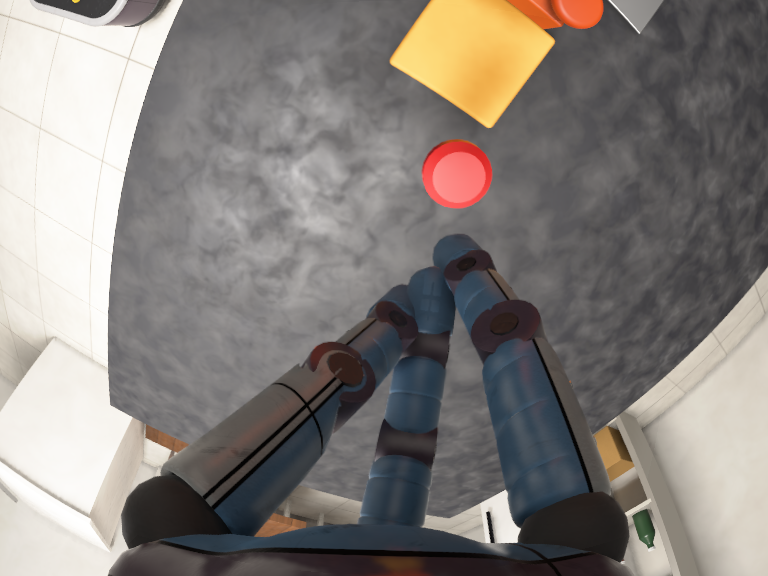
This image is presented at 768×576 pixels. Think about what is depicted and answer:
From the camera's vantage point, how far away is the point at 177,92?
0.30 m

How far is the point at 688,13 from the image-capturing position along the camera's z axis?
226 millimetres

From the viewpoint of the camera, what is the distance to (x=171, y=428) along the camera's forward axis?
2.159 ft

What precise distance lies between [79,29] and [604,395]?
6.100 feet

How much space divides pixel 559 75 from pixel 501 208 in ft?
0.53

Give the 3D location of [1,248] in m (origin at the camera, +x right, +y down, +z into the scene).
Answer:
(-2.105, -0.217, 1.206)

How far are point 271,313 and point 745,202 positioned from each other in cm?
73.2

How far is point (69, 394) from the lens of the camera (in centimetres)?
141.1

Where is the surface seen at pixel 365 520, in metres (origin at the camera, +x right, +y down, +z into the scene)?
(-0.005, 0.065, 0.088)

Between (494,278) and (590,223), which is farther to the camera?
(590,223)

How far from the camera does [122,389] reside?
59.1cm

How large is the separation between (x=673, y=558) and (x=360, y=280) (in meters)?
2.03

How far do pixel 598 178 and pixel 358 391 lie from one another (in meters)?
0.40

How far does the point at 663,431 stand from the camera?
6.117ft

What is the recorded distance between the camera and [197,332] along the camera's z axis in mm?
493

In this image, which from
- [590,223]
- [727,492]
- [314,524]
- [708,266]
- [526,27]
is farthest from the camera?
[314,524]

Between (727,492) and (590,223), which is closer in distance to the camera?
(590,223)

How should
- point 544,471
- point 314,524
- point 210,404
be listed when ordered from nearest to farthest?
1. point 544,471
2. point 210,404
3. point 314,524

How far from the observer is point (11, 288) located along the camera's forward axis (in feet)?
4.46

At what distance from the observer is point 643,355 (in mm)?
526

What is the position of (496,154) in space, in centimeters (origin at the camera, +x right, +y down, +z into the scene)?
(11.7, -13.8, 34.9)

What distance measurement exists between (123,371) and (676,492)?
2.81 metres

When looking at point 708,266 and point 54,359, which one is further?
point 54,359
